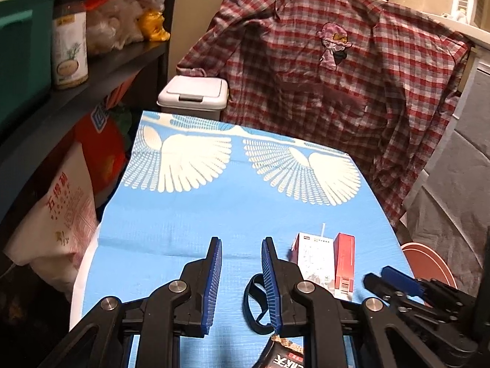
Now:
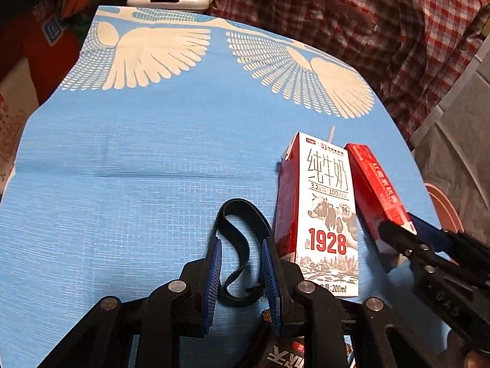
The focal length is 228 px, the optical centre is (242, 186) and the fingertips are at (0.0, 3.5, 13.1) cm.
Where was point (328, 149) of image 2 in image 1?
[319, 241]
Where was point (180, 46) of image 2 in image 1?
[209, 154]
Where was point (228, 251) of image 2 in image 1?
[256, 304]
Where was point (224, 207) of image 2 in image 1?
[253, 278]
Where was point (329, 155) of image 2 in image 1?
[320, 245]
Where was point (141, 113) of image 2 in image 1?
[190, 213]
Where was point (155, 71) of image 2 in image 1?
[194, 178]
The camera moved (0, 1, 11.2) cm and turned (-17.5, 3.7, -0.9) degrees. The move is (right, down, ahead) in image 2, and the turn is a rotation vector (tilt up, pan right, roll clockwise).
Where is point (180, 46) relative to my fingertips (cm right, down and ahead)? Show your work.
Same point in image 1: (209, 154)
Lens distortion: too large to triangulate
Estimated depth ≈ 25.4 cm
Right of the camera ≈ -8.4 cm
Down from the camera ≈ -18.8 cm
Offset = (right, down, depth) - fingertips = (-8.4, -18.8, 25.4) - (0.0, 3.5, 13.1) = (-8.4, -22.3, 12.3) cm
Would closing now pinch that exact spot? no
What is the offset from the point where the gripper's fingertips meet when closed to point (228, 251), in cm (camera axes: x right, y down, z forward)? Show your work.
Same point in image 1: (256, 304)
Lens distortion: too large to triangulate
Estimated depth ≈ 14.7 cm
Right of the camera = (x - centre x) * depth / focal length = (228 - 242) * 14.7 / 228 = -0.9 cm
Down from the camera = (y - centre y) * depth / focal length = (251 - 186) * 14.7 / 228 = 4.2 cm
Offset = (right, down, depth) - fingertips = (-0.9, 4.2, 14.7) - (0.0, 3.5, 13.1) = (-0.9, 0.7, 1.6) cm
Would closing now pinch that exact spot? maybe
